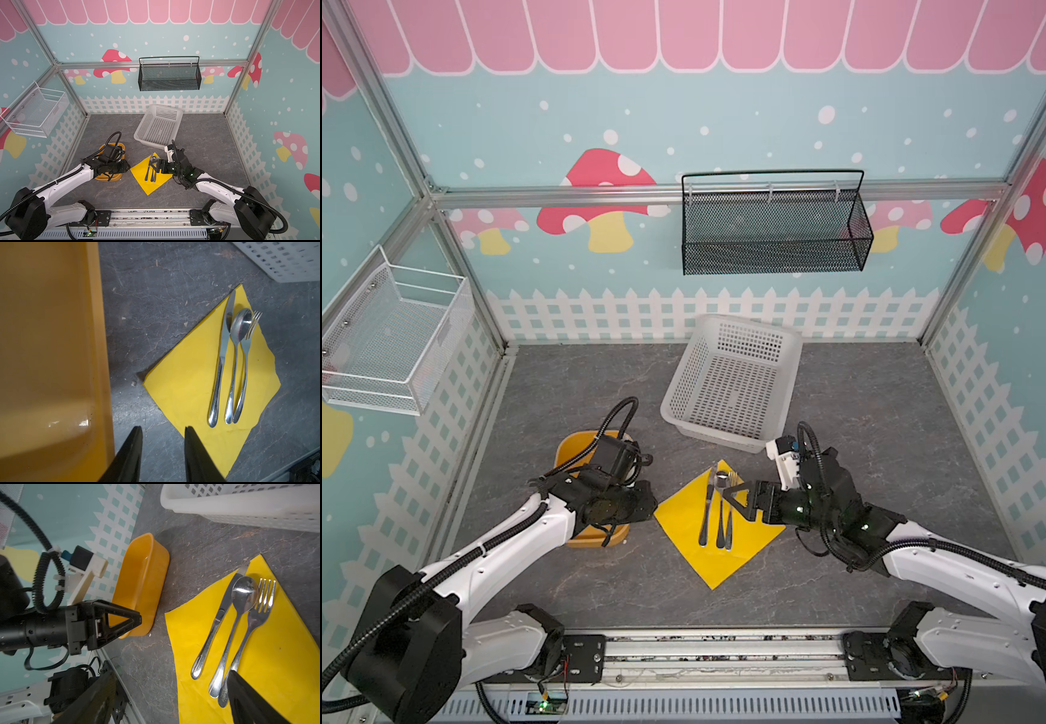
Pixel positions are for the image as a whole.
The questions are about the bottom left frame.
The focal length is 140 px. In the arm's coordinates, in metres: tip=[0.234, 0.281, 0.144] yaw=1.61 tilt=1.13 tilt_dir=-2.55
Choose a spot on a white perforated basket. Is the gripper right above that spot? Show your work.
White perforated basket: pixel (276, 505)
Going straight down, the gripper lands at: (244, 673)
Error right in the image ≈ 0.083 m
Error up in the image ≈ 0.101 m
Image right, in the arm's axes = (cos(yaw), sin(yaw)) = (cos(1.61), sin(1.61)) = (-0.039, 0.999)
Image up, in the arm's axes = (-sin(yaw), cos(yaw)) = (-0.999, -0.039)
Move = error right × image right + error up × image up = 0.083 × (-0.039, 0.999) + 0.101 × (-0.999, -0.039) = (-0.104, 0.079) m
Goal = tip + move = (0.234, 0.281) + (-0.104, 0.079) = (0.130, 0.360) m
Distance to move = √((-0.104)² + 0.079²) = 0.131 m
Lined up (within 0.02 m)? 0.131 ≥ 0.02, so no
